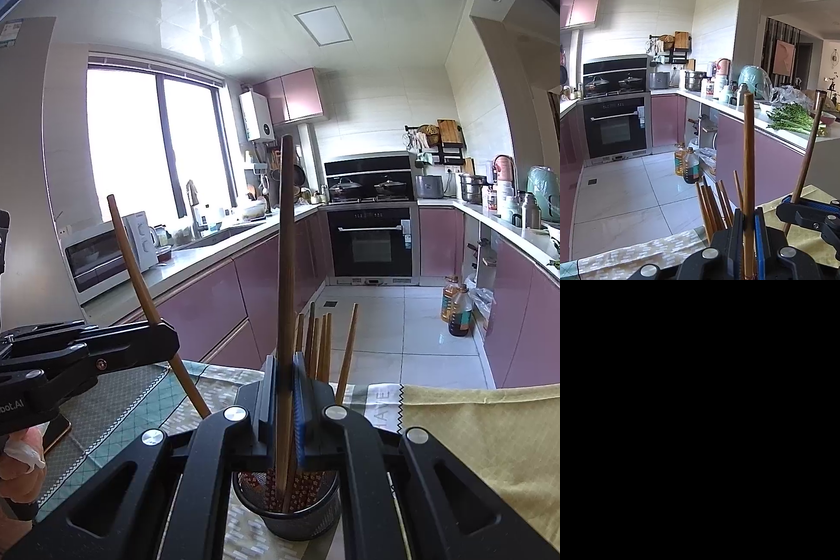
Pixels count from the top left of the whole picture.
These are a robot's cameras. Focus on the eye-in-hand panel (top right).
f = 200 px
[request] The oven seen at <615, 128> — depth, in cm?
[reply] roughly 226.0 cm
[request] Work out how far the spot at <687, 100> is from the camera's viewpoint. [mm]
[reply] roughly 2195 mm
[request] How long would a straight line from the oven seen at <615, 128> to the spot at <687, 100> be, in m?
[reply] roughly 0.922 m
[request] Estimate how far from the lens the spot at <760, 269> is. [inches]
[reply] roughly 2.6 in
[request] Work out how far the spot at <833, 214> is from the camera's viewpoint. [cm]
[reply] roughly 12.5 cm
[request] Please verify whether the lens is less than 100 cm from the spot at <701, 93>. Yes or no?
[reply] no
